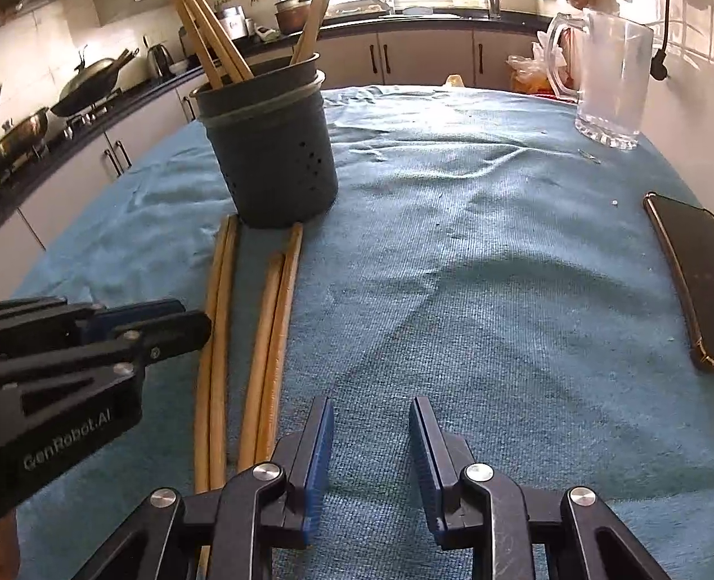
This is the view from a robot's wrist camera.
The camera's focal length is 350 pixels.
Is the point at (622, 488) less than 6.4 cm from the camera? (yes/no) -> no
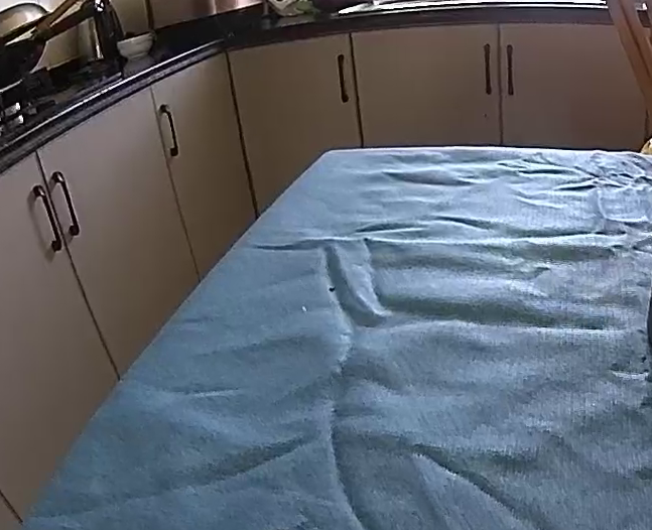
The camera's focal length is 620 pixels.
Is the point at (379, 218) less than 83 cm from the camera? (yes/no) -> yes
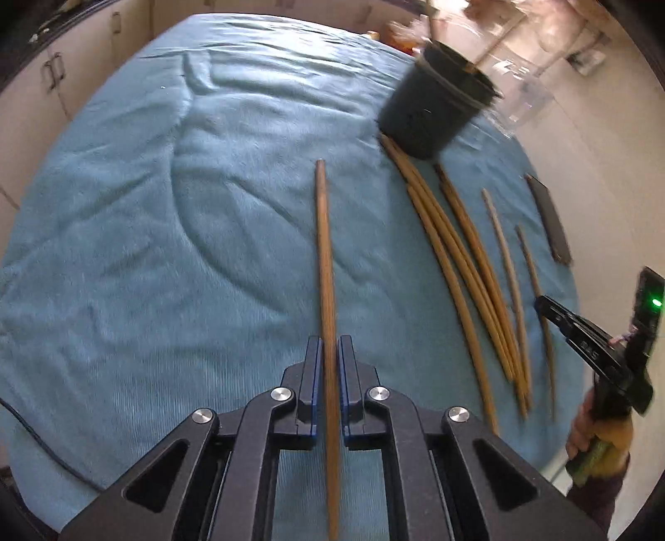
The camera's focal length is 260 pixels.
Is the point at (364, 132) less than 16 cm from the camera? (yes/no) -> no
